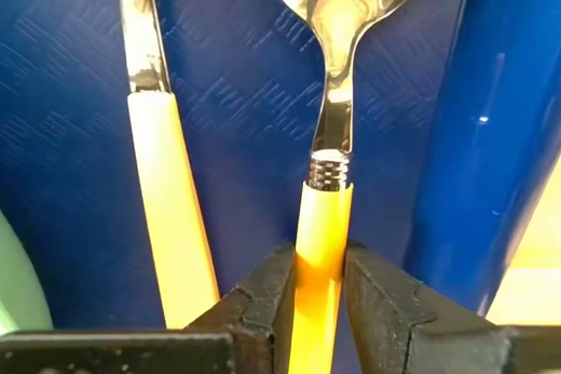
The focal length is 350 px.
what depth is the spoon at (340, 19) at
3.1in
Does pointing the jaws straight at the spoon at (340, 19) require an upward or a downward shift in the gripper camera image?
up
